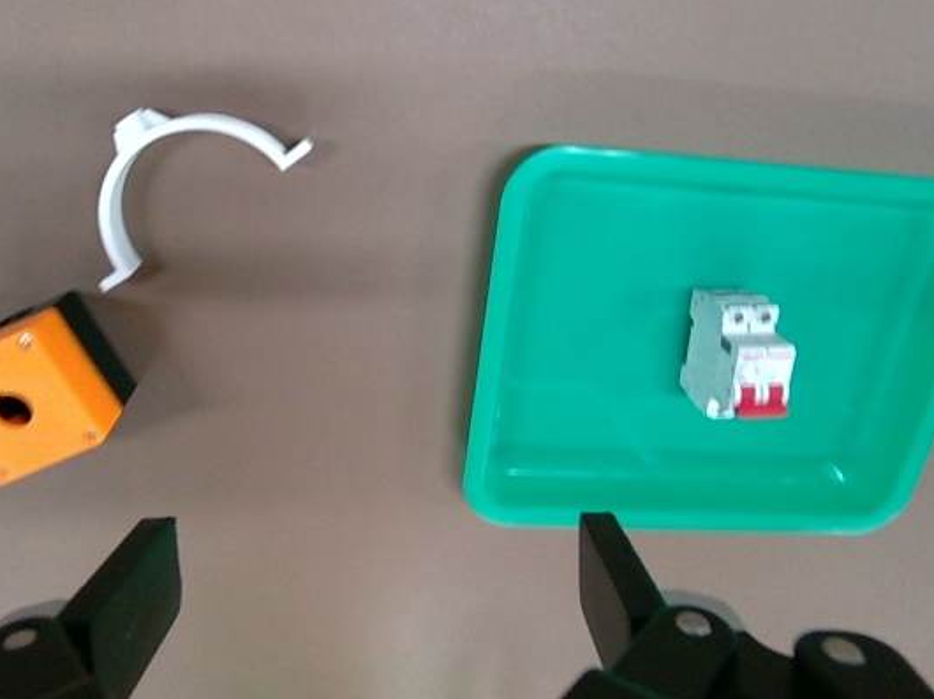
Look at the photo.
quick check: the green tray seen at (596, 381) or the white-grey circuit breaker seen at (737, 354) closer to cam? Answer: From the camera's viewpoint, the closer of the green tray seen at (596, 381) and the white-grey circuit breaker seen at (737, 354) is the white-grey circuit breaker.
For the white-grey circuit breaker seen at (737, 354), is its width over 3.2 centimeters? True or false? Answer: True
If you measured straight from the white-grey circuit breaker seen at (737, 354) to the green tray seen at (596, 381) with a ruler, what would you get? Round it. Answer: Straight-line distance, the white-grey circuit breaker seen at (737, 354) to the green tray seen at (596, 381): 4 inches.
